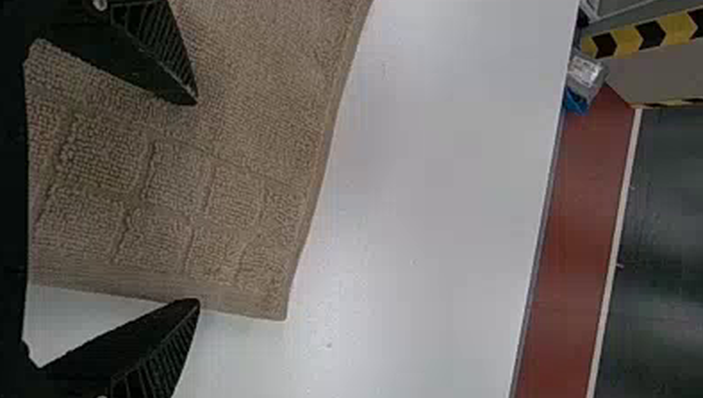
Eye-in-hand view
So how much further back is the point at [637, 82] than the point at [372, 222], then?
1.866 meters
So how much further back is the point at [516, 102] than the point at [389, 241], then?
0.076 meters
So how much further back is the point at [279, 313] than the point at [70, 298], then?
0.055 meters
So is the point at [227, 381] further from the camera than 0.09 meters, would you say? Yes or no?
Yes
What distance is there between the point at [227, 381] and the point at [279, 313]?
0.044 meters
